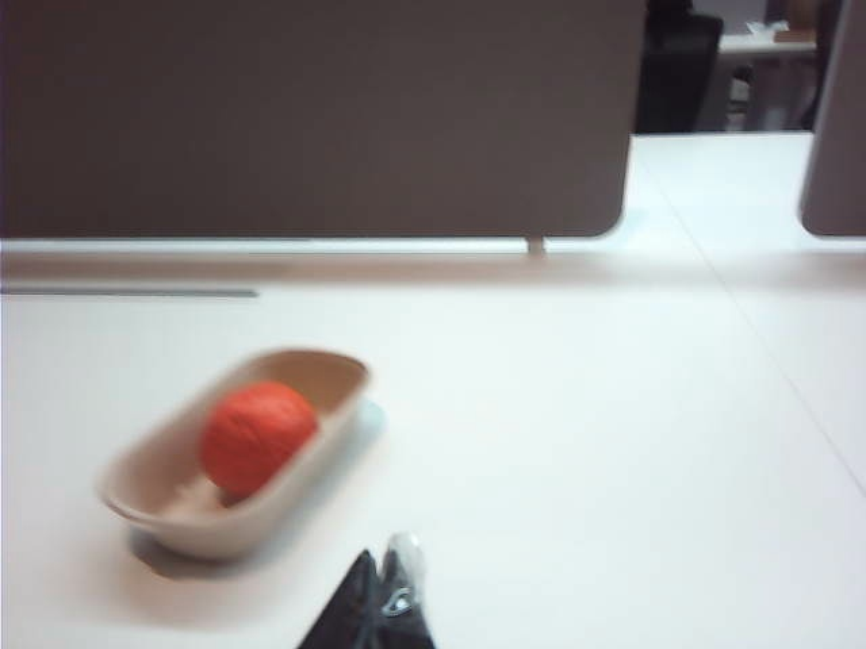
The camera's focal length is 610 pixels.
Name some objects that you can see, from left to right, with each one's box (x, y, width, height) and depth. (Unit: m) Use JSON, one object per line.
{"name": "dark gray desk divider", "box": [1, 0, 643, 238], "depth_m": 0.746}
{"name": "beige oval bowl", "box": [99, 350, 270, 210], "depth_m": 0.391}
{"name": "red ball", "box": [199, 381, 119, 115], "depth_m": 0.367}
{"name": "black office chair", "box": [635, 0, 89, 134], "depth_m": 1.586}

